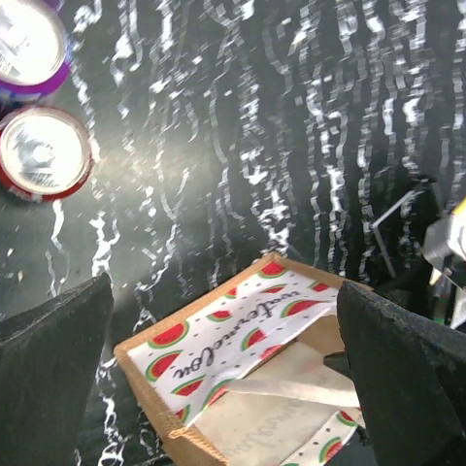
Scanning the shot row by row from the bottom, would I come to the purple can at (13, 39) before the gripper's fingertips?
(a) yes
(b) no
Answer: b
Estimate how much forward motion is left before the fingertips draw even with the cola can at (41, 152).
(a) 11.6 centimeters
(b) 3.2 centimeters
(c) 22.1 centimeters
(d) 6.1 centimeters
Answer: a
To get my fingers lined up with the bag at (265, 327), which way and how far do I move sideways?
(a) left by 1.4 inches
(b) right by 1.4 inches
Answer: b
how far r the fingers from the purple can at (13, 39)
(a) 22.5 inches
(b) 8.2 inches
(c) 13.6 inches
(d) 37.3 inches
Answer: b
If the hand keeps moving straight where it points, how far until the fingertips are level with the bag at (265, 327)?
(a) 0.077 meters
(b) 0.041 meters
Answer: a
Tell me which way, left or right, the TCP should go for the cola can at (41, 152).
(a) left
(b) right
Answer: a
